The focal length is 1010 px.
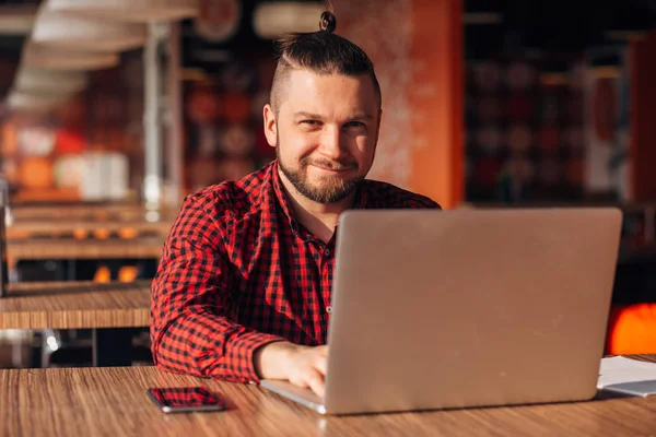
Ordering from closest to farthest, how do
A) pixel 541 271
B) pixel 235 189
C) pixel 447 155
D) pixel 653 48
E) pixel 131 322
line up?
pixel 541 271 < pixel 235 189 < pixel 131 322 < pixel 447 155 < pixel 653 48

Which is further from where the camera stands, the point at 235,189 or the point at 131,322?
the point at 131,322

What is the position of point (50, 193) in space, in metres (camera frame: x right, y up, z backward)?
(-5.43, 0.48, -19.80)

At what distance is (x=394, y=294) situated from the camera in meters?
1.40

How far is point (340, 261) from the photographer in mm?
1367

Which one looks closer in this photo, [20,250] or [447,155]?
[20,250]

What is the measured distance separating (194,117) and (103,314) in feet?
47.0

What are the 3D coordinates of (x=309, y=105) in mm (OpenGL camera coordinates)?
(-36, 223, -1995)

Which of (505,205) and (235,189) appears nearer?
(235,189)

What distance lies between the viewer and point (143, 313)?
2.75 meters

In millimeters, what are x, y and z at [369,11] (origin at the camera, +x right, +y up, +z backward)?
(341, 1724, -8414)

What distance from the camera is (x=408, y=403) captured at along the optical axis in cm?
150

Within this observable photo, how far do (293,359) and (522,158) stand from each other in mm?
14831

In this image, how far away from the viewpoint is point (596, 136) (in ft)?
51.8

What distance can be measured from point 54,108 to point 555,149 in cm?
1016

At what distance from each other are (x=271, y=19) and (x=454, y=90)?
11.3 ft

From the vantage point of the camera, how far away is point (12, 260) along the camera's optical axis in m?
7.24

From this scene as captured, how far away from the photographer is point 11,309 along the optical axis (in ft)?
9.18

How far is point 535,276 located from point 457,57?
24.8 ft

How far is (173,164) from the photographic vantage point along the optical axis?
15.9m

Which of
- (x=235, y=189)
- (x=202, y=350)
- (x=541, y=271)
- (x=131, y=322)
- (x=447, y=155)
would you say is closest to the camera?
(x=541, y=271)

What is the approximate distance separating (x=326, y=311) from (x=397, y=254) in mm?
749

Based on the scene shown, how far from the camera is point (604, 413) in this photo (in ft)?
5.08
